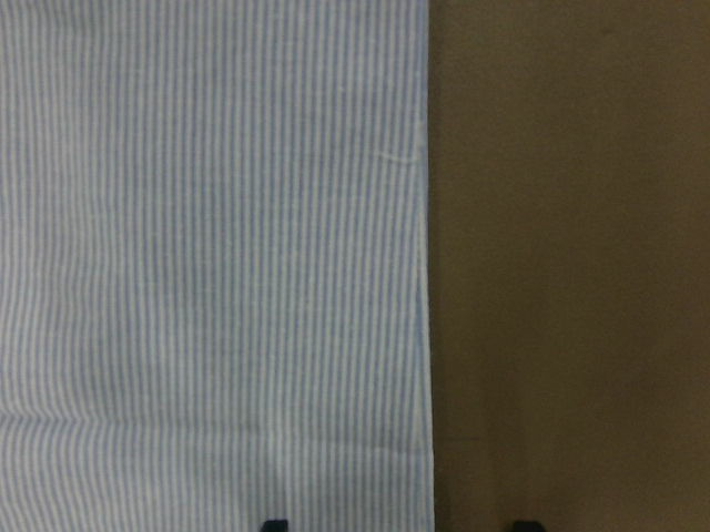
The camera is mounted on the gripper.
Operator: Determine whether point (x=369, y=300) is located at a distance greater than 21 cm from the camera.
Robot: no
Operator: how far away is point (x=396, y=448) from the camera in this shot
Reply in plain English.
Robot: Point (x=396, y=448) sits about 14.6 cm away.
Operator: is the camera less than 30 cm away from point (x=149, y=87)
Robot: yes
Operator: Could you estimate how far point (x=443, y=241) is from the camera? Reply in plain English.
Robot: Approximately 14.1 cm.
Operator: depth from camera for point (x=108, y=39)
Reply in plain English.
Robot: 13.7 cm, roughly.
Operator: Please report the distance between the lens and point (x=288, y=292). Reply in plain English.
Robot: It's 14.1 cm away.
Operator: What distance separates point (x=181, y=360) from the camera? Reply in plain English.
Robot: Point (x=181, y=360) sits about 14.4 cm away.
